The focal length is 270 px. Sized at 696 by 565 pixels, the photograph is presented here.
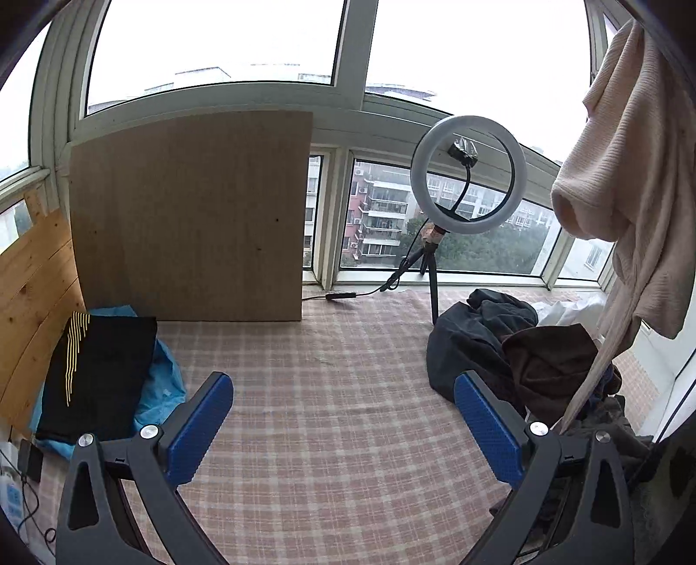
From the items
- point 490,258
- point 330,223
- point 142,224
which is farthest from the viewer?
point 490,258

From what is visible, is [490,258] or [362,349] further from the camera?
[490,258]

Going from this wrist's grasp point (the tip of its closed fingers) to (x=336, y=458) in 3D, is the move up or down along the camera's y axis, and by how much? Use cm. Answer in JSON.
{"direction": "down", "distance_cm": 19.9}

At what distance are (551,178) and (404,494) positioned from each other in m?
0.877

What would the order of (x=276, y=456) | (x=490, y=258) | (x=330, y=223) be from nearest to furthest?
(x=276, y=456), (x=330, y=223), (x=490, y=258)

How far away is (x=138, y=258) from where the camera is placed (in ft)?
1.397

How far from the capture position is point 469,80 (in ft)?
1.477

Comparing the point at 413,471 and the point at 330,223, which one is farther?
the point at 330,223

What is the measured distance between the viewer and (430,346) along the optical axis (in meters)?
0.513

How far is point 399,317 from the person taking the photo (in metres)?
0.613

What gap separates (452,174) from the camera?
0.564 meters

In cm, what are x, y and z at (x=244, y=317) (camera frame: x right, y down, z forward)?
(-20.7, 5.2, 52.7)

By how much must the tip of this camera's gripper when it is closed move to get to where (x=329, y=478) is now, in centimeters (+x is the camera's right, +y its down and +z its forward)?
(-2.0, 21.7, 16.9)

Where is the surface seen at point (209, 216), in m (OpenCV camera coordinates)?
(-0.247, -0.139, 0.434)

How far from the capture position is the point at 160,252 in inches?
17.10

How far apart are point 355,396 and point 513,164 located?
553 millimetres

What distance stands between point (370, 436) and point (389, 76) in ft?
2.255

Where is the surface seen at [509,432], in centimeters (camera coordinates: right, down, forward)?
(5.1, 4.4, 6.4)

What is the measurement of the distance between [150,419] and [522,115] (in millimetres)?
1077

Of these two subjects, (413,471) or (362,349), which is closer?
(413,471)

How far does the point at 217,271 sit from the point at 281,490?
0.395 meters

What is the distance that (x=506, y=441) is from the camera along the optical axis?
0.205 ft

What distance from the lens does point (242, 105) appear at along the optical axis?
37.9cm

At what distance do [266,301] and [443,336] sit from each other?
357mm

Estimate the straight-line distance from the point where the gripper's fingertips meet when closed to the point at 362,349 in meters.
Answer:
0.393

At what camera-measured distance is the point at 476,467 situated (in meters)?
0.318

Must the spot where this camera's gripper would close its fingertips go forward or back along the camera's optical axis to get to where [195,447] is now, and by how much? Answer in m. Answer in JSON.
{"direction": "back", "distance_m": 0.061}
